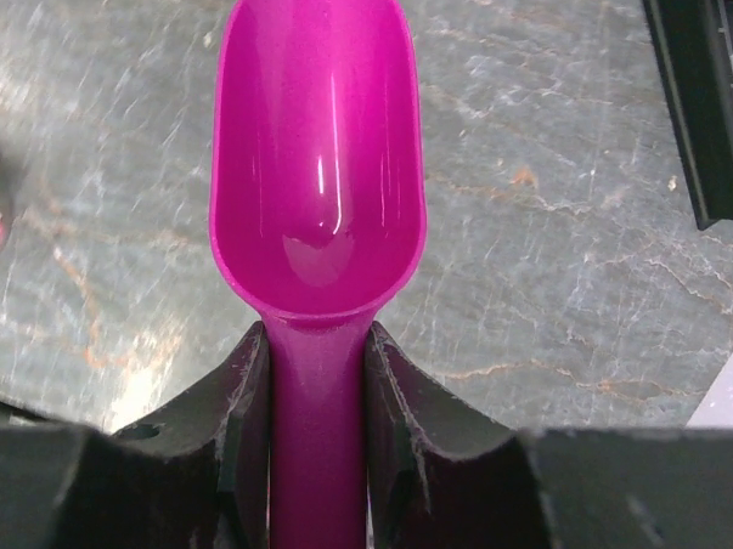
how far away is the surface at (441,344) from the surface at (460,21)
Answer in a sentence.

Between the surface at (460,21) and the surface at (441,344), the distance is 7.9 inches.

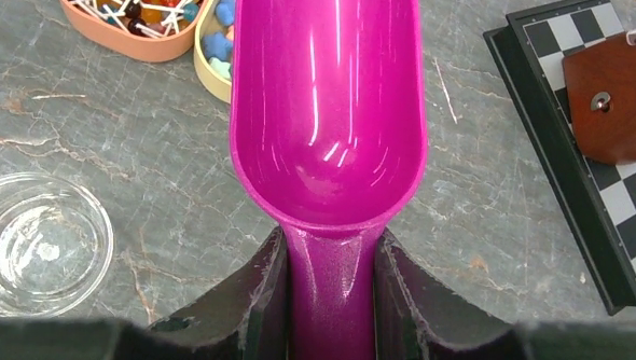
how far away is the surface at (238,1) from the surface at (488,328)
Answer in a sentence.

Between the surface at (488,328) and the surface at (238,1), the distance is 4.7 inches.

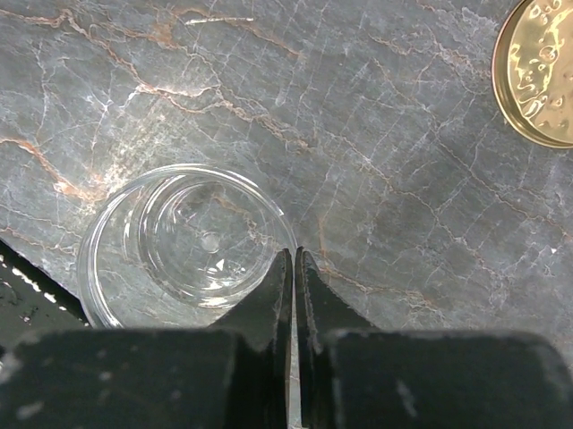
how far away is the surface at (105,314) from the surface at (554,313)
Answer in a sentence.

Between the surface at (554,313) and the surface at (105,314), the distance is 10.0 inches.

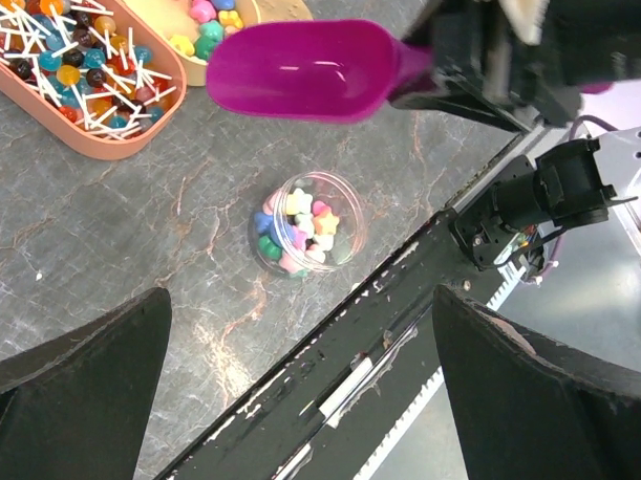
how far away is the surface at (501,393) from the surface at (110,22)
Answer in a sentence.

Between the surface at (110,22) and the surface at (501,393), the distance is 14.6 inches.

